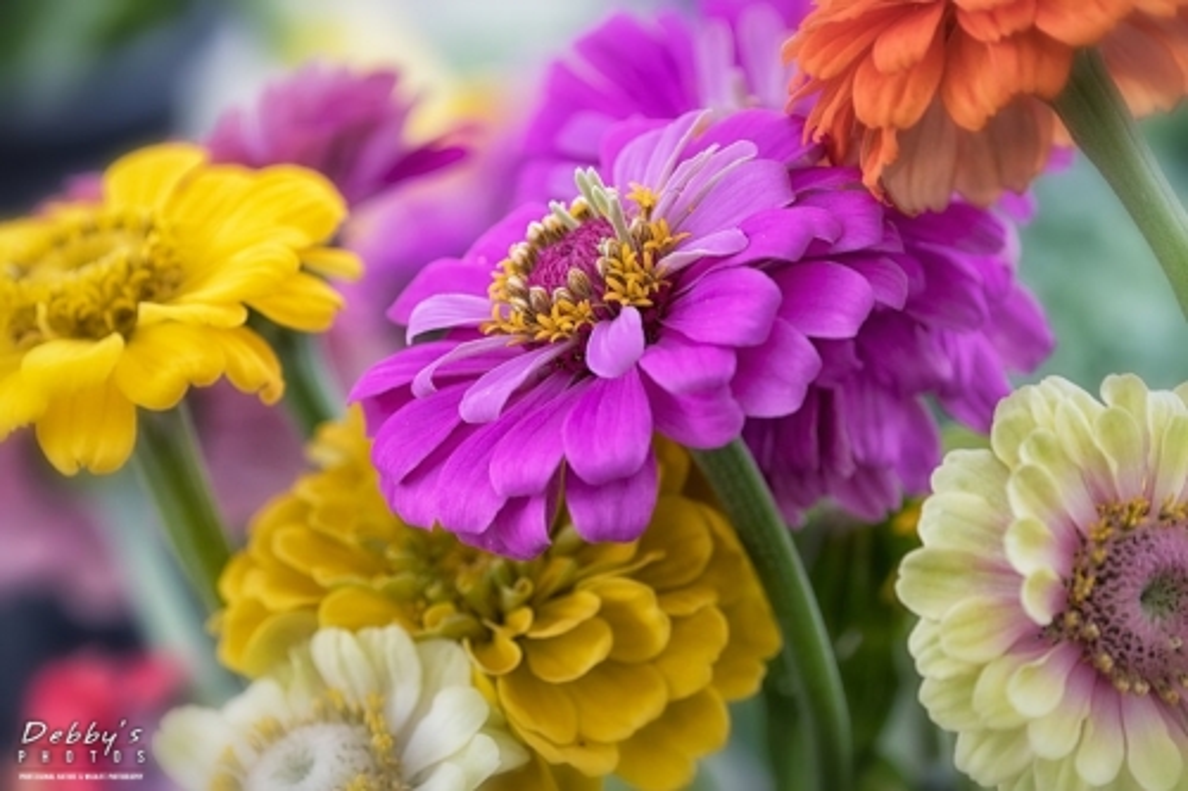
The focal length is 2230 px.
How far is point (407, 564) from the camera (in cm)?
31.3
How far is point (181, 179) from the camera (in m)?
0.350
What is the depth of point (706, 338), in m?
0.270
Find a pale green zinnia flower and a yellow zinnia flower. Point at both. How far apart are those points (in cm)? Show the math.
Pale green zinnia flower: at (345, 723), depth ≈ 30.8 cm
Yellow zinnia flower: at (523, 618), depth ≈ 30.1 cm
Offset in the image plane ≈ 2.9 cm
Depth offset = 30.8 − 30.1 = 0.7 cm
Total distance = √(offset in the image plane² + depth offset²) = √(2.9² + 0.7²) = 3.0 cm
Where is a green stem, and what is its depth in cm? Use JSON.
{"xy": [790, 611], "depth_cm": 30.2}
